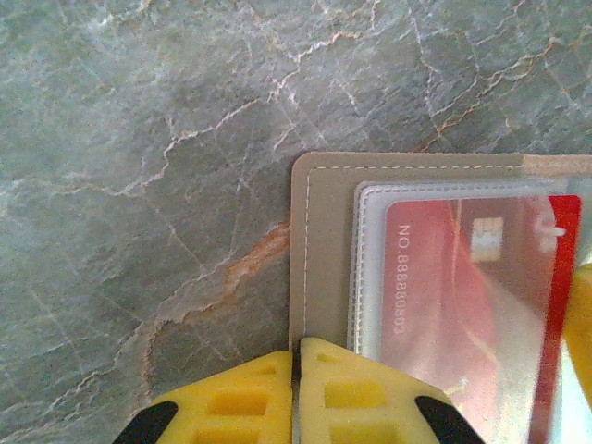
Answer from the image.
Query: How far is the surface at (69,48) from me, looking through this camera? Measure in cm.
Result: 6.9 cm
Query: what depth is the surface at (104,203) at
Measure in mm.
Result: 77 mm
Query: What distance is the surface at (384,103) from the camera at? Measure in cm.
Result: 8.6 cm
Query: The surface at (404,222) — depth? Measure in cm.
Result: 9.0 cm
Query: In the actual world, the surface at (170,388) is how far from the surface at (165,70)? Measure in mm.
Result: 74 mm
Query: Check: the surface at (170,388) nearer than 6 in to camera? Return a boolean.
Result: true
